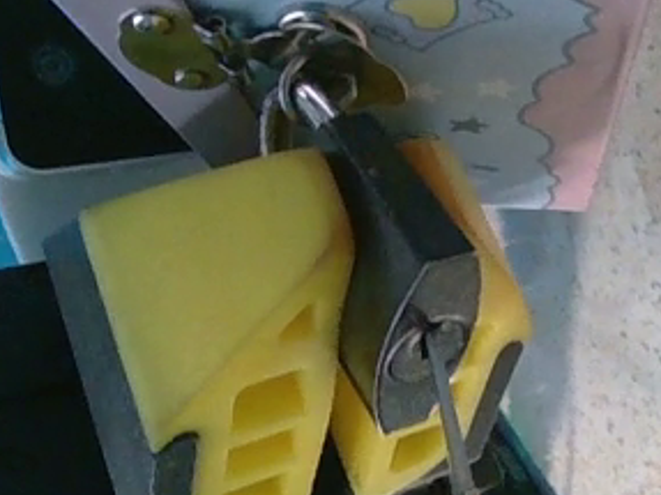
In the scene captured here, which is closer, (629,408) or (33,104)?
(33,104)

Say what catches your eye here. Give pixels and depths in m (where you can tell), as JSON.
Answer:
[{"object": "thin dark shaft", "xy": [459, 466]}, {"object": "silvery shackle", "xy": [314, 100], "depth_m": 0.123}]

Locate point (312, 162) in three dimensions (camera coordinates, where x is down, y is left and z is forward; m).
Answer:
(-0.011, 0.002, 0.116)

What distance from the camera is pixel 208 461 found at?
12.0 cm

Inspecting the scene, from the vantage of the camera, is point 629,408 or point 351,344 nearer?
point 351,344

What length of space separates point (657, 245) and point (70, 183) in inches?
5.73

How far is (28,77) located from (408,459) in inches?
4.13

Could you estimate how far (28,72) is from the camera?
0.18 meters

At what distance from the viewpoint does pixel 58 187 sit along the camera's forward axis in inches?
7.33

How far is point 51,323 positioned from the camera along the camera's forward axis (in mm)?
172

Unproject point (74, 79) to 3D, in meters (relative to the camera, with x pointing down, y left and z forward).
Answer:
(-0.033, 0.049, 0.186)

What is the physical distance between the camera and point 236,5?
118 mm

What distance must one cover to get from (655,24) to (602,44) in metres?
0.10

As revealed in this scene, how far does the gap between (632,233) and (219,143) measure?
5.81 inches

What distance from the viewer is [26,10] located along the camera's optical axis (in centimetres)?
18.4

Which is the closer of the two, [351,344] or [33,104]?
[351,344]

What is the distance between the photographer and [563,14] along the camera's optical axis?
0.12m

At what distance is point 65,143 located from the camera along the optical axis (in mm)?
185
